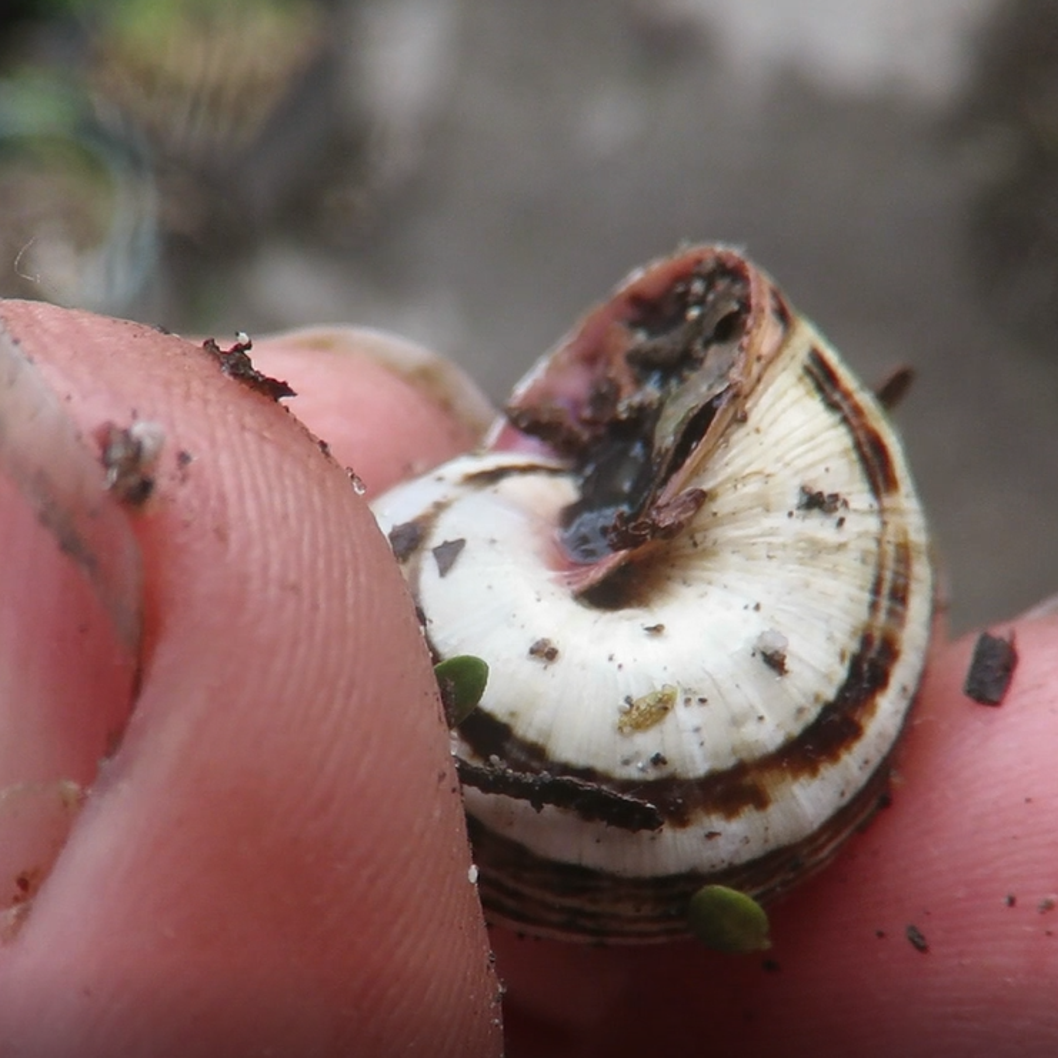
(1) What depth would a depth sensor at the camera report for the snail shell at column 674, row 608, in centimeters? Digits only.
Solution: 4.0
(2) i need the depth for the point at column 567, row 480
I need it in centimeters. Digits only.
Solution: 4.4
(3) What's the depth to the point at column 393, row 411, in centimeters? Digits only.
Solution: 5.0
(4) Need depth of the point at column 149, row 504 from the camera. I need it in centimeters. Digits only.
Solution: 3.5
(5) Please compute the straight-line distance between the point at column 641, row 414 and the snail shell at column 674, row 608. I need it in centimeters. Digits only.
Solution: 0.6
